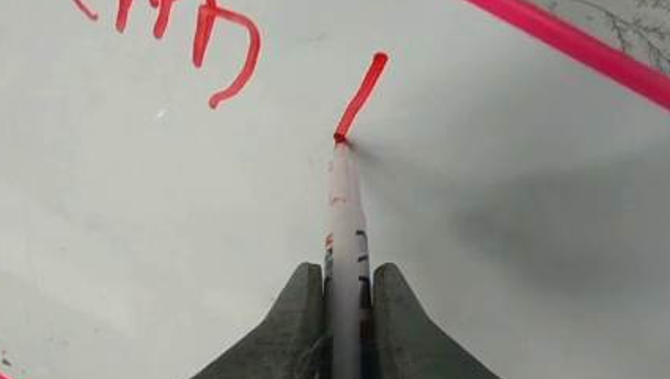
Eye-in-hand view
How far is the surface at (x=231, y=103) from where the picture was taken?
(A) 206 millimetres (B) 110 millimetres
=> (A) 206 millimetres
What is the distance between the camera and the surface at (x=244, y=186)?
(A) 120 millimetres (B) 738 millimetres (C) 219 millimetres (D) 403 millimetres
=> (C) 219 millimetres
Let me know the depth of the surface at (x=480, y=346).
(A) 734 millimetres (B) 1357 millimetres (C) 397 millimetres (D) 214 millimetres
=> (D) 214 millimetres
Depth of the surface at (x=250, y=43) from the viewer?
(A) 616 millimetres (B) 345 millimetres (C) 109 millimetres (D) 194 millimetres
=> (D) 194 millimetres
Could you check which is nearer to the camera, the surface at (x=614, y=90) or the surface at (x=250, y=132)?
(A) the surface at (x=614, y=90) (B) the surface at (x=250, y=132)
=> (A) the surface at (x=614, y=90)
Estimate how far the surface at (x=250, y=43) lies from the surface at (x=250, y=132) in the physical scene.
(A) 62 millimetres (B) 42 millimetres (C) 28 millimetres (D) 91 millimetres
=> (C) 28 millimetres
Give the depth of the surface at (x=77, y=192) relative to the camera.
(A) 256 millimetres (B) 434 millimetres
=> (A) 256 millimetres
